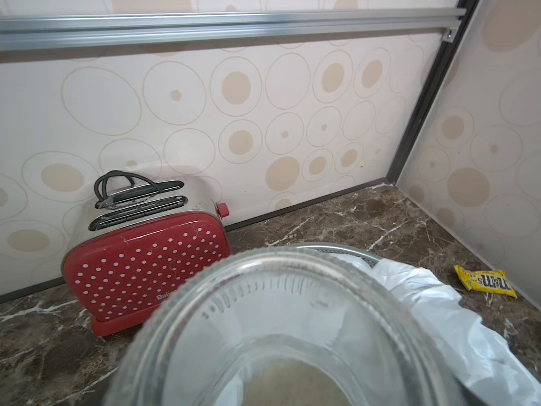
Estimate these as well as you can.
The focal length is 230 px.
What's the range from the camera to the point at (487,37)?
489 mm
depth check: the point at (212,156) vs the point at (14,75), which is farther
the point at (212,156)
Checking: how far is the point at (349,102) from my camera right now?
568 mm
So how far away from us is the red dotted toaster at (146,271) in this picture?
396 mm
